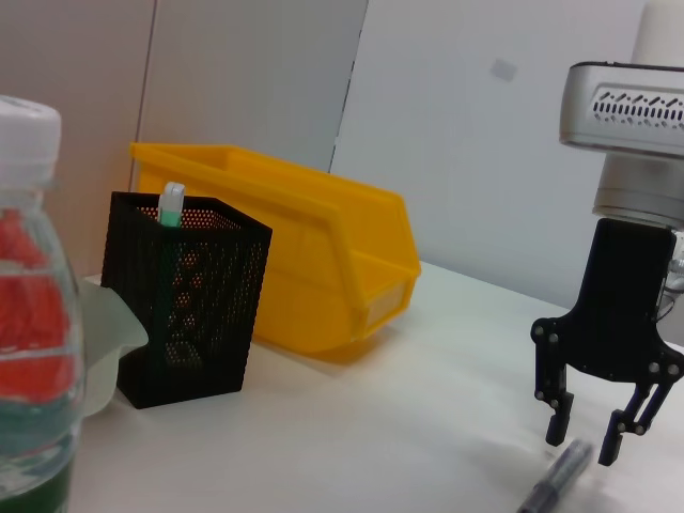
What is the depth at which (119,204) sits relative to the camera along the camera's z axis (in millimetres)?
379

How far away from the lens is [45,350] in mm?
169

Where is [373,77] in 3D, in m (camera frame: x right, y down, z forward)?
(0.052, -0.245, 0.876)

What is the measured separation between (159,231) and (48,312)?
177mm

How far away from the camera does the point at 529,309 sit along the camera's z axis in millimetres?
754

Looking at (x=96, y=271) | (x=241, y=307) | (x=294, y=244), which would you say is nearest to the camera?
(x=241, y=307)

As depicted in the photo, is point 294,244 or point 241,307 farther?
point 294,244

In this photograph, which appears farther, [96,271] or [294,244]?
[96,271]

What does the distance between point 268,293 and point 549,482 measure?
0.751ft

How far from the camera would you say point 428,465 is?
1.261ft

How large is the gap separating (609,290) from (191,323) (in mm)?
234

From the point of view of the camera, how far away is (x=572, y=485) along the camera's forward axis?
399 mm

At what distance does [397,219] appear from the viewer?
0.56 metres

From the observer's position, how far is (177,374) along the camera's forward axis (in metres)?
0.38

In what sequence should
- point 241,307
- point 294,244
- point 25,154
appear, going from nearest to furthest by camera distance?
1. point 25,154
2. point 241,307
3. point 294,244

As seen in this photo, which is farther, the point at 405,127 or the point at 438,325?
the point at 405,127

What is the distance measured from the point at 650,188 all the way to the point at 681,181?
15 mm

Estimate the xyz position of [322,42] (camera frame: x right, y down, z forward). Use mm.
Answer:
(-15, -263, 789)

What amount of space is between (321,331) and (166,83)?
0.26 meters

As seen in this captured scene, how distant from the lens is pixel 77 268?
1.759 ft

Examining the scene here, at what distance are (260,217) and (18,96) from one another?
178mm

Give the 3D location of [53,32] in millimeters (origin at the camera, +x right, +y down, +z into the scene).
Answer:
(-191, -155, 447)

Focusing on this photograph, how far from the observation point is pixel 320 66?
2.630 feet
